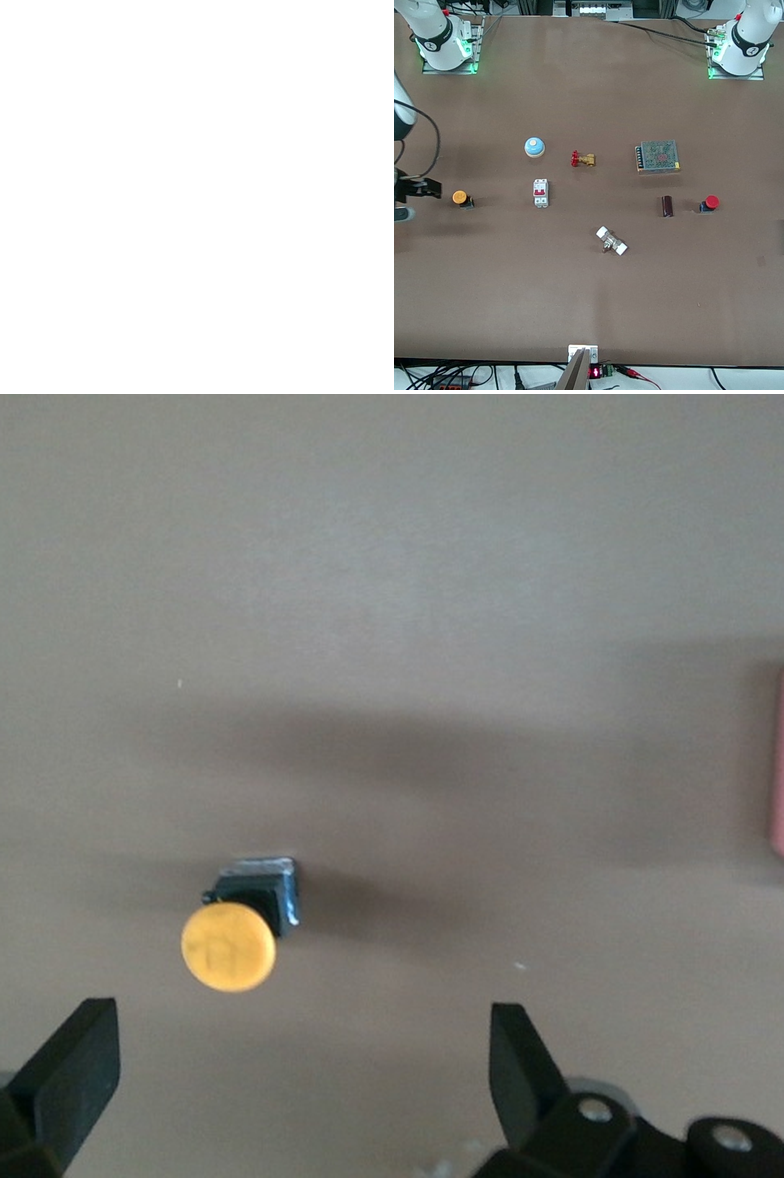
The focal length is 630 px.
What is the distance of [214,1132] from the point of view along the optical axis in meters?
0.363

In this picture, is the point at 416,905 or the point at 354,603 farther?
the point at 416,905

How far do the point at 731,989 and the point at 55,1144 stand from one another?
1.090ft

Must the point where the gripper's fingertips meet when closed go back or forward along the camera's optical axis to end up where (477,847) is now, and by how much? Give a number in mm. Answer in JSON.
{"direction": "forward", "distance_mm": 164}

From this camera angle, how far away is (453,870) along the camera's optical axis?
0.329 m

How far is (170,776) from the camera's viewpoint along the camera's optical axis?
321 mm

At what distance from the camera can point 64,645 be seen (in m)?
0.308

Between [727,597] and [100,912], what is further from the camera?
[100,912]

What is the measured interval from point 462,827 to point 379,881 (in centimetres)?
5.2

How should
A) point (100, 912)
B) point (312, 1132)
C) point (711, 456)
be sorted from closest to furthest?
1. point (711, 456)
2. point (100, 912)
3. point (312, 1132)

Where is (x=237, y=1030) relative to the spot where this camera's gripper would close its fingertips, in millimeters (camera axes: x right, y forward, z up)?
(-66, 187, -77)

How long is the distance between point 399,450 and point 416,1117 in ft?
1.149

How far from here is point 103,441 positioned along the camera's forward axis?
0.289 meters

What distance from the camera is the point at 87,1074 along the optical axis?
12.7cm

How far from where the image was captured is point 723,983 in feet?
1.112

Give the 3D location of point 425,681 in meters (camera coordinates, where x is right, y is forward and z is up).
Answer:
(0.016, 0.310, 0.051)

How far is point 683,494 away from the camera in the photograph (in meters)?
0.292

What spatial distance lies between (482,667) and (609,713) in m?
0.065

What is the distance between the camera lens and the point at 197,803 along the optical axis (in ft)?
1.061

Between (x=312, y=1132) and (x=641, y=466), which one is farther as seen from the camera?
(x=312, y=1132)

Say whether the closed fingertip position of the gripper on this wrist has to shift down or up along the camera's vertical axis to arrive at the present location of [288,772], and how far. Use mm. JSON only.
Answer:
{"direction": "up", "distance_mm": 67}

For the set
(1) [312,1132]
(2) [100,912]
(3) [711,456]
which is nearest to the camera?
(3) [711,456]

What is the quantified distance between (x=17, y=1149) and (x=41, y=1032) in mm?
322

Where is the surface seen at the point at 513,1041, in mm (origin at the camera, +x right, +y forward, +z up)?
(25, 131, -53)

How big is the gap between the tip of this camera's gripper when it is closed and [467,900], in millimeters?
180

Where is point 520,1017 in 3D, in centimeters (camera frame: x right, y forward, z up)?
(2.9, 14.3, -5.2)

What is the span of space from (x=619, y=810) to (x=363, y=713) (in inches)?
5.38
